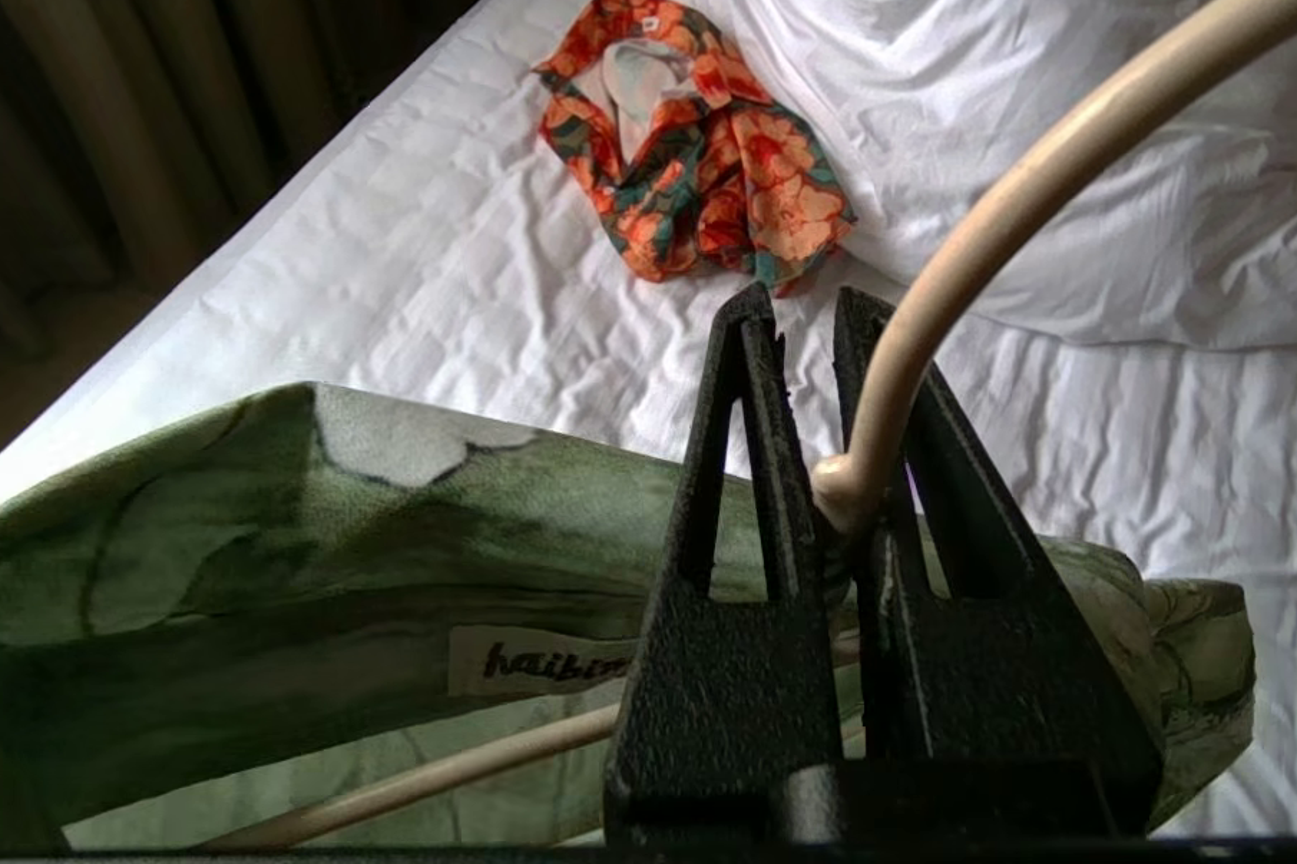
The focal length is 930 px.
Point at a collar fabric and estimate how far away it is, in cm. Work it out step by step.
Pixel: (727, 195)
Endpoints: (603, 226), (758, 83)
Span in the image = sqrt((758 - 603)^2 + (226 - 83)^2) = 211 px
Physical span ≈ 22.9 cm
Distance from the camera = focal length * physical span / span in the image = 930 * 22.9 / 211 = 100.9 cm
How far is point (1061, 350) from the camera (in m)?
0.981
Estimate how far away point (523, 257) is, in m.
0.973
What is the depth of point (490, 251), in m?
0.969
